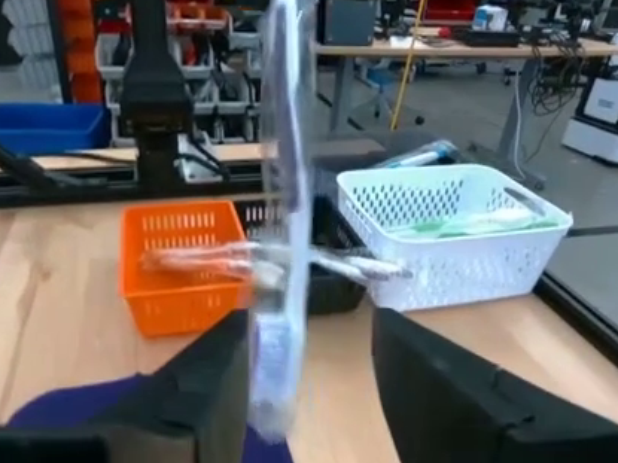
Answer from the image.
Prompt: Quick question: the black basket near (335,294) or the white basket near (477,267), which is closer to the gripper's fingertips?
Response: The black basket.

Prompt: Must the orange basket near (179,301) travel right to line up horizontally with the gripper, which stays where it is?
Response: Yes.

